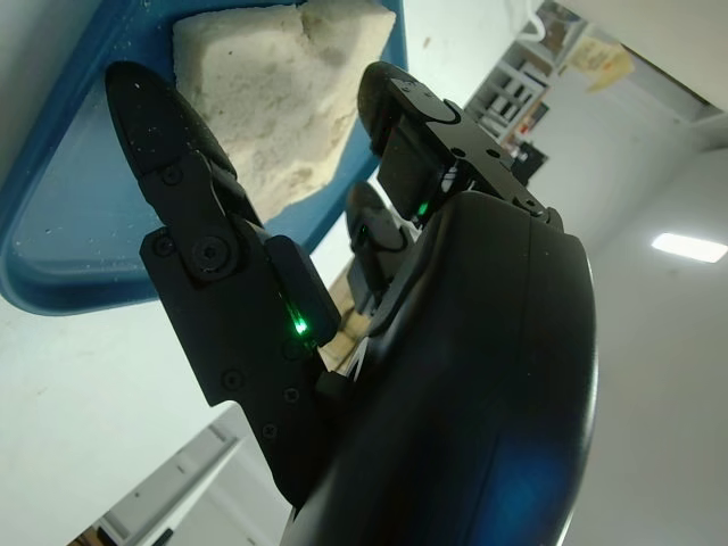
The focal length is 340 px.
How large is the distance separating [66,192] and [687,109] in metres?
5.842

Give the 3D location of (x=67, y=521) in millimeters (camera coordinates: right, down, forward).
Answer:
(-277, 248, 320)

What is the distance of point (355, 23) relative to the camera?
0.437 ft

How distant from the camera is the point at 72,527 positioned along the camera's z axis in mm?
342

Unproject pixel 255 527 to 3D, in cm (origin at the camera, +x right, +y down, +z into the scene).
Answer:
(-92.1, 248.4, 323.9)

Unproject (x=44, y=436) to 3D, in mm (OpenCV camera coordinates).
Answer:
(-174, 96, 189)

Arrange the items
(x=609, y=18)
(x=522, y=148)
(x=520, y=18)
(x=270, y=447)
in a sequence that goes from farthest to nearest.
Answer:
(x=522, y=148) > (x=520, y=18) > (x=609, y=18) > (x=270, y=447)

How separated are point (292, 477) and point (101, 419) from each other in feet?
0.800

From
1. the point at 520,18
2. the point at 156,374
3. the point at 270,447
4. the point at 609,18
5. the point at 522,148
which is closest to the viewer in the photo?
the point at 270,447

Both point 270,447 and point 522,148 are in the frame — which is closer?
point 270,447

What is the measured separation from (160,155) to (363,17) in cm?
10.8

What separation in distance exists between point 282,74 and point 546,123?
451.2cm

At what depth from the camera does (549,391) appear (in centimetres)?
5.4

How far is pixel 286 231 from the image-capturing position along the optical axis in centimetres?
26.6

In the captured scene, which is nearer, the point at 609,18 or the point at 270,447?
the point at 270,447

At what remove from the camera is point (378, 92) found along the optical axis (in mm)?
107

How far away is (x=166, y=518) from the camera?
3.752 ft

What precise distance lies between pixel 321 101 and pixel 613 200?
4937 mm

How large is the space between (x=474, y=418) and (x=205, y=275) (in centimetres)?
5.6

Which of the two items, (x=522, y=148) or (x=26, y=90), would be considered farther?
(x=522, y=148)

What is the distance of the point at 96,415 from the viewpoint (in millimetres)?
226

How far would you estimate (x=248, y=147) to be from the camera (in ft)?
0.438

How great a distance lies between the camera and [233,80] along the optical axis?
0.109m
